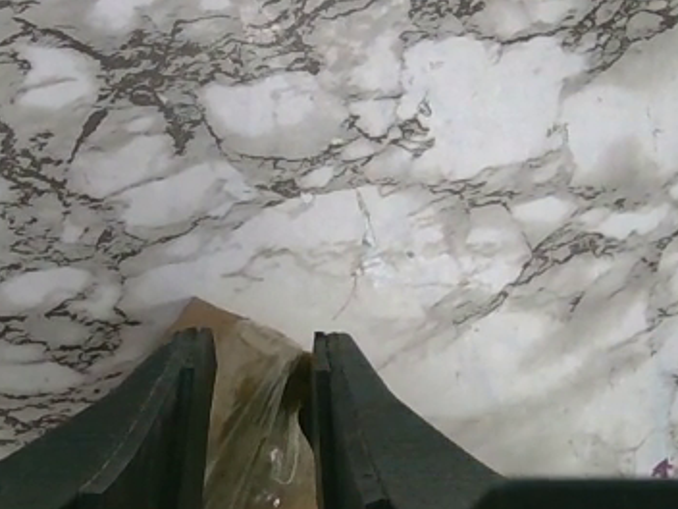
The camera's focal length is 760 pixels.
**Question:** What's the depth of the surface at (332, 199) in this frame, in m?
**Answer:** 0.213

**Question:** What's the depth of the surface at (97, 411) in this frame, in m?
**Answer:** 0.098

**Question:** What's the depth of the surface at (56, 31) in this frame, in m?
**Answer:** 0.174

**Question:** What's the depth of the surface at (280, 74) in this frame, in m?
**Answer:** 0.200

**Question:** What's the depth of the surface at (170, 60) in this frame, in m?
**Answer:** 0.187

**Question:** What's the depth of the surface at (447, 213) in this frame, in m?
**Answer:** 0.230

